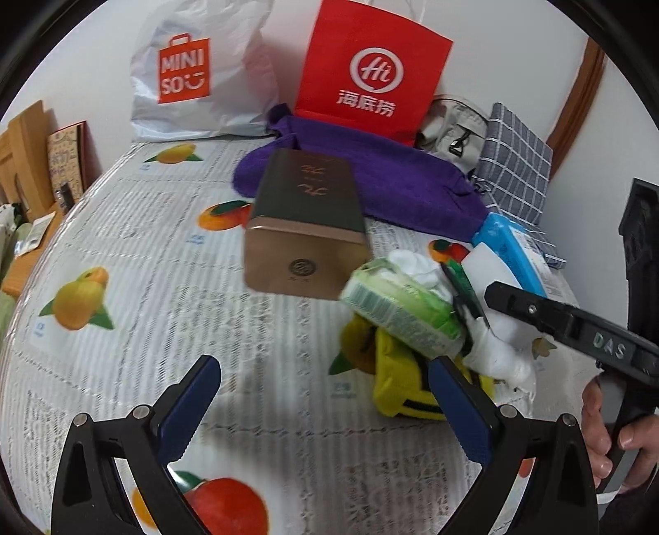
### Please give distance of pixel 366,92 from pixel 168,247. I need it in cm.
37.6 centimetres

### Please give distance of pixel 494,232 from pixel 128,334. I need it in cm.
38.9 centimetres

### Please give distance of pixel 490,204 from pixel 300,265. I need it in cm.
39.1 centimetres

